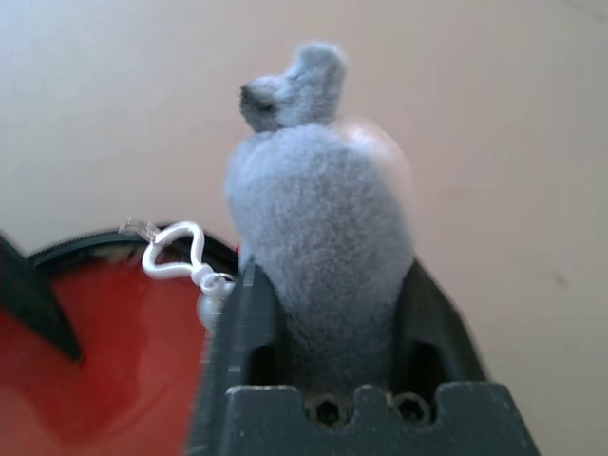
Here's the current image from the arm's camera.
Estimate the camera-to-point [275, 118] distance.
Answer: I'd say 4.1 inches.
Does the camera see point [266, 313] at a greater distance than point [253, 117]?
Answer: No.
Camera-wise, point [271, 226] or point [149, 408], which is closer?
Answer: Point [271, 226] is in front.
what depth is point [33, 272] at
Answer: The camera is 5.6 inches from point [33, 272].
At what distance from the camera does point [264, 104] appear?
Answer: Around 4.2 inches.
